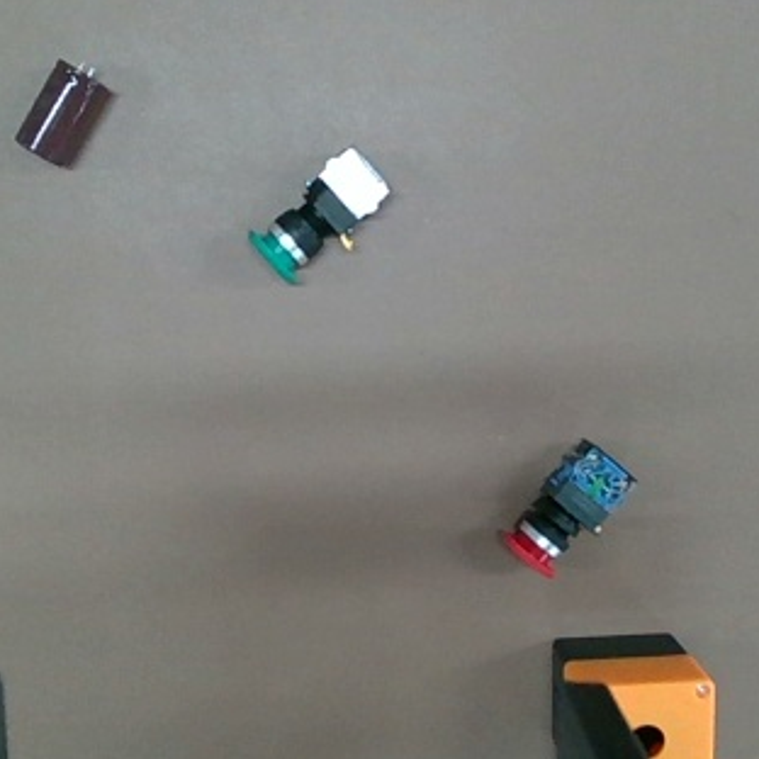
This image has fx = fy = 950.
1. Tell me how wide the dark purple cylinder at <71, 100> is. (Unit: millimeters)
33 millimeters
2. What is the true length of the dark purple cylinder at <71, 100>, not its size in pixels? (Unit: millimeters)
54 millimeters
3. How far into the scene is the dark purple cylinder at <71, 100>, counting from the camera? (Unit: millimeters)
507 millimeters
